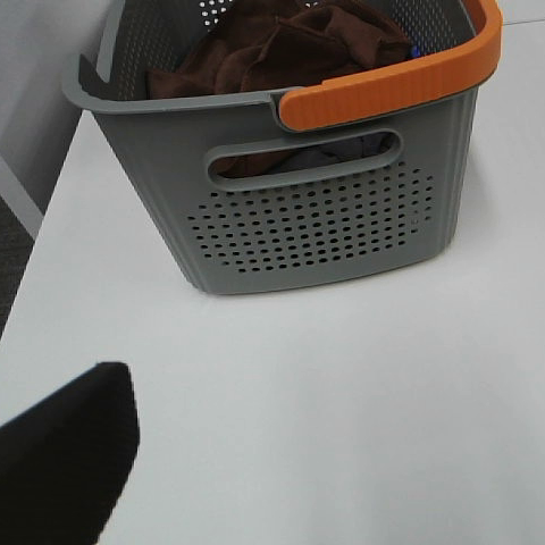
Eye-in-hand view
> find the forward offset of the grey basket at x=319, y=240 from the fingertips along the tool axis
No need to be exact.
28 cm.
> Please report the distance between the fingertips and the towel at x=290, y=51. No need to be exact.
41 cm.
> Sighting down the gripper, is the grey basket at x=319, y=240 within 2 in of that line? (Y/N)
N.
